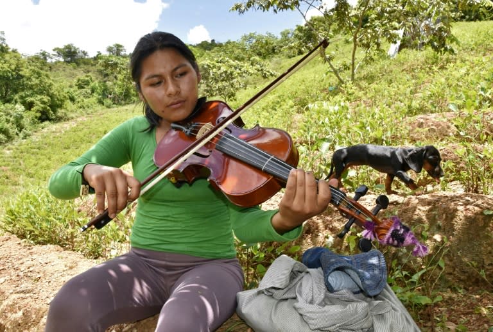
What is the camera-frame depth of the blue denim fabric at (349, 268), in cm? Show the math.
Opposite edges: (301, 262), (386, 266)
Physical span parallel to the image plane ~ 32.7 cm
Span in pixels = sqrt((386 - 301)**2 + (266 - 262)**2) = 85 px
Focal length ~ 360 px
Distance = focal length * physical span / span in pixels = 360 * 32.7 / 85 = 138.5 cm
